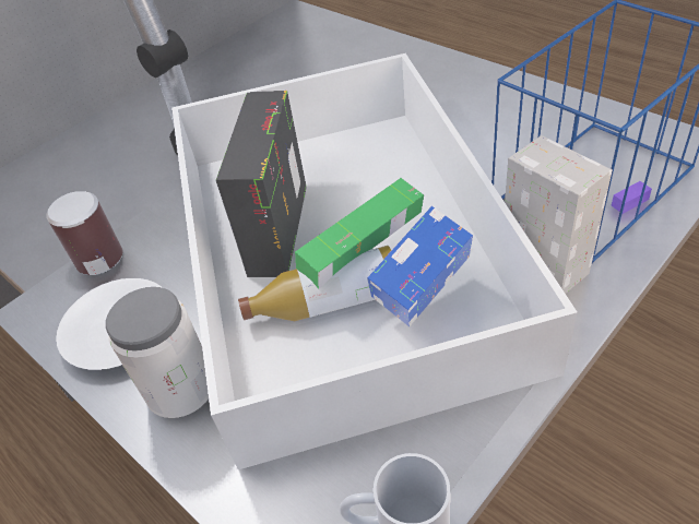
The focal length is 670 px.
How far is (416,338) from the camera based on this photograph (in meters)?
0.859

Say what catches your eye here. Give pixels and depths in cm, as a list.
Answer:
- mug (404, 493): 70.8 cm
- box (358, 231): 86.8 cm
- bottle (311, 300): 86.0 cm
- can (85, 233): 95.0 cm

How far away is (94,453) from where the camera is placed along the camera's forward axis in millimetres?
1514

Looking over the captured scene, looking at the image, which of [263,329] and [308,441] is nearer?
[308,441]

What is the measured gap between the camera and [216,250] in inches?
39.94

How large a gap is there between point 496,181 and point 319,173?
11.44 inches

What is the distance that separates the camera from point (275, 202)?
35.15 inches

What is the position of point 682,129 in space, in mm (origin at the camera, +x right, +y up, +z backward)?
(548, 219, -1099)

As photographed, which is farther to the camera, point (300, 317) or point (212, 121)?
point (212, 121)

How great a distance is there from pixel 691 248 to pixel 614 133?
0.807m

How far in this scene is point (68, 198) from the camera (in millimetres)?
969

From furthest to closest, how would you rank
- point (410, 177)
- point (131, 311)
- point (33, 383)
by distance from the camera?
1. point (33, 383)
2. point (410, 177)
3. point (131, 311)

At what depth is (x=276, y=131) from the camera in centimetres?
90.2

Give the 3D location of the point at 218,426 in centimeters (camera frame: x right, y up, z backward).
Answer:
(-13.6, -17.1, -69.3)

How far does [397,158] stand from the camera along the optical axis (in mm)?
1122

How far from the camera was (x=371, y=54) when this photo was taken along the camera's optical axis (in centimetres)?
137.7

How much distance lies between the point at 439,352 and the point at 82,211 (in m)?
0.557

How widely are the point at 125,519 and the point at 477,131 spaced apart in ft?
3.478
